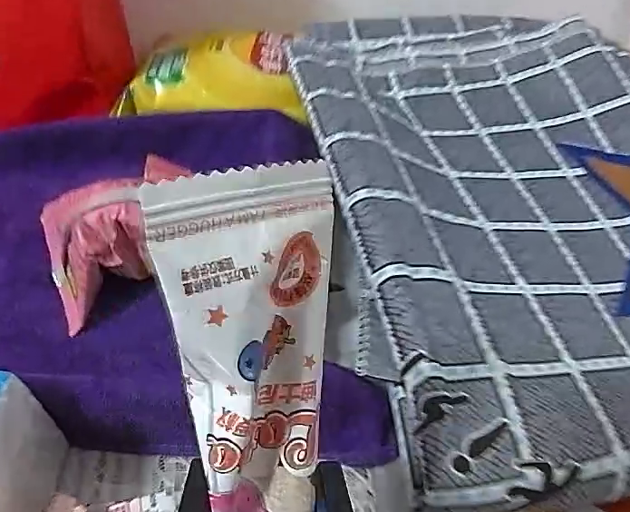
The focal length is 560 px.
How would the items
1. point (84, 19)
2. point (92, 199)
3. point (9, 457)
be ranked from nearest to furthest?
point (9, 457), point (92, 199), point (84, 19)

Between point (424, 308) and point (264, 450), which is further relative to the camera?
point (424, 308)

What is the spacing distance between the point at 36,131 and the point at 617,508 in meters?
0.382

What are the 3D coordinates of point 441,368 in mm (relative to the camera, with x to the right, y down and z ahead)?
(43, 36, 180)

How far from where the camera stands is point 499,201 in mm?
279

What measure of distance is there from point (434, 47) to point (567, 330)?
0.233 meters

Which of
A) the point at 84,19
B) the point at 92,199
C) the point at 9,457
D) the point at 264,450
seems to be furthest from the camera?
the point at 84,19

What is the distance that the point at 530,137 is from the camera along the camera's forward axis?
32.3 cm

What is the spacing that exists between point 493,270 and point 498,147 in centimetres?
11.5

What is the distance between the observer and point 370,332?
22.0cm

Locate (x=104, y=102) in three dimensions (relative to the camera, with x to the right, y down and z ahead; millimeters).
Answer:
(-139, -107, 349)

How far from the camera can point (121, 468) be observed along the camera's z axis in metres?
0.192

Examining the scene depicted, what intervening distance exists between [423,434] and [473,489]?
23 mm

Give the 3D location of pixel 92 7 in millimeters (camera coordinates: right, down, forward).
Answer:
(-139, -167, 319)

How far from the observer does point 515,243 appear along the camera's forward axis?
252 mm

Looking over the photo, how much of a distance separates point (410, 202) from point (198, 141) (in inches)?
6.02

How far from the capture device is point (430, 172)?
11.04 inches

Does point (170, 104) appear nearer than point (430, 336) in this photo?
No

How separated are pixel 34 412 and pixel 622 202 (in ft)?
1.015

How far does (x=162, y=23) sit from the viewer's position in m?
0.422

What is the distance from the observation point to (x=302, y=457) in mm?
96

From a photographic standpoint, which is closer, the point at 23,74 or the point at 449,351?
the point at 449,351

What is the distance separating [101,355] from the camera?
228 mm
